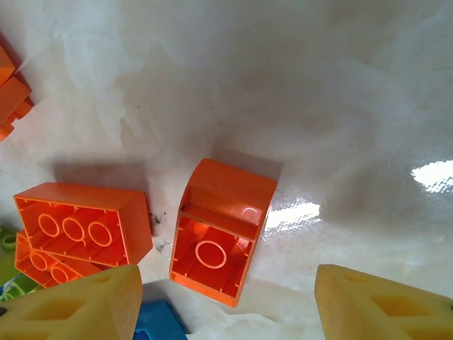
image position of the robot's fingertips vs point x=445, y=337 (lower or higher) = higher
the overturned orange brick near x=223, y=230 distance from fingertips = 1.7 centimetres
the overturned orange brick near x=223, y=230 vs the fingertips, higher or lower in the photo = higher
